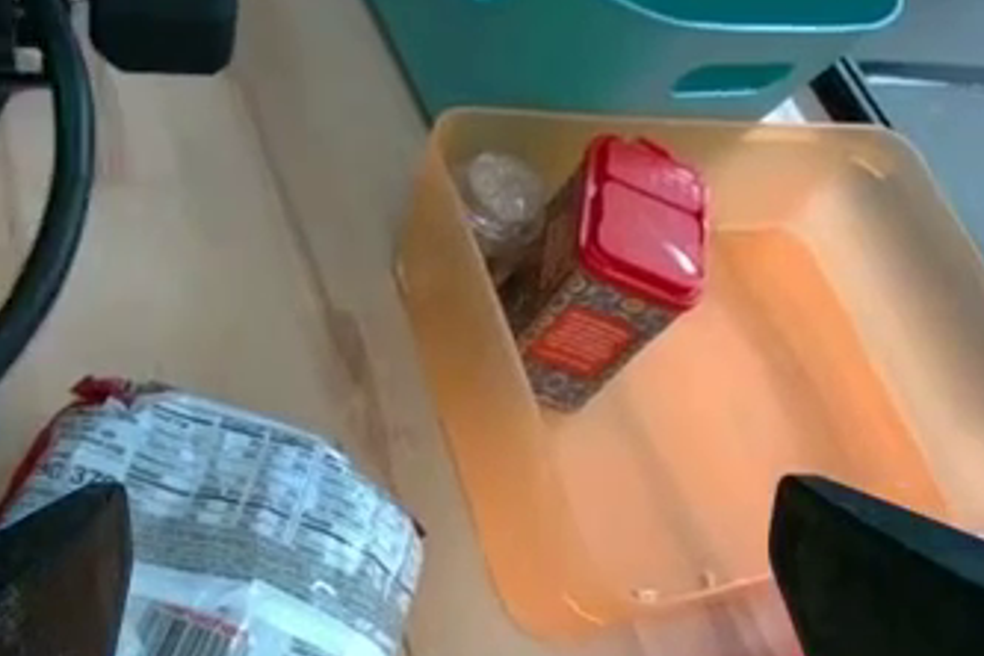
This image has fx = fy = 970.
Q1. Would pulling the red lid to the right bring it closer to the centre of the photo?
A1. no

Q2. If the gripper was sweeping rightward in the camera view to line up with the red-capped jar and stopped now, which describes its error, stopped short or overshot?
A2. stopped short

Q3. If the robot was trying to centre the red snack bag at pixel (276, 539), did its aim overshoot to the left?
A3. no

